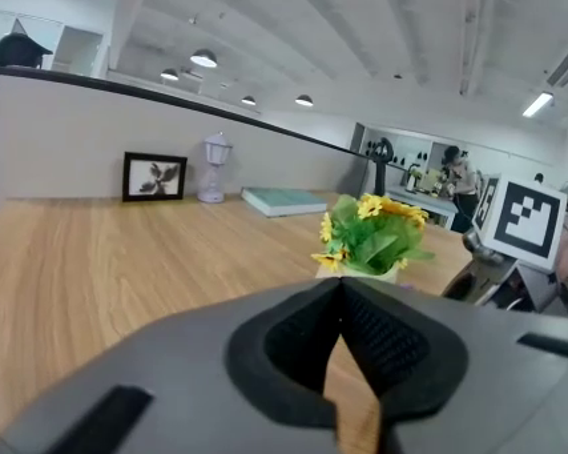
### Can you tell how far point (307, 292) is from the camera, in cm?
Roughly 10.0 cm

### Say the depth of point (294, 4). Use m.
Roughly 2.284 m

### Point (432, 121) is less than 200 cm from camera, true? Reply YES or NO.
NO

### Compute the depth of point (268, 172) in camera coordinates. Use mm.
Roughly 745 mm

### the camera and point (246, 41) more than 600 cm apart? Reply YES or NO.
NO

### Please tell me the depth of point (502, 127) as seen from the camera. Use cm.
Roughly 256.2 cm

